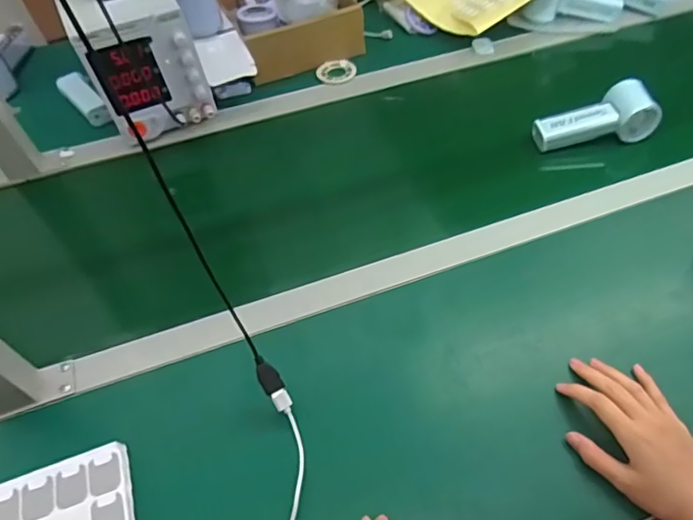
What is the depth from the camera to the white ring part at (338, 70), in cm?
80.9
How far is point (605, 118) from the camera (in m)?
0.66
